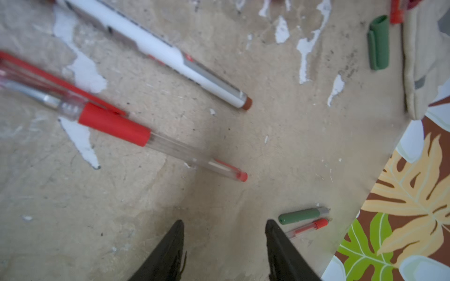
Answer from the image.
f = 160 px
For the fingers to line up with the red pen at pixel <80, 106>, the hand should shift 6.3 cm to the left.
